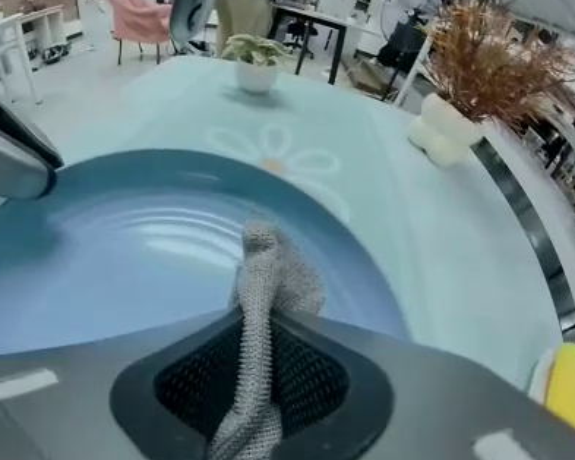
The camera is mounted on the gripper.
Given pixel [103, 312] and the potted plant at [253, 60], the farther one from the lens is the potted plant at [253, 60].
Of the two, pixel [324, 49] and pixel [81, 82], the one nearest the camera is pixel [81, 82].
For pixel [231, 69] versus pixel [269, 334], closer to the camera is pixel [269, 334].
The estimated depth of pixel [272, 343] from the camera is 9.7 centimeters.
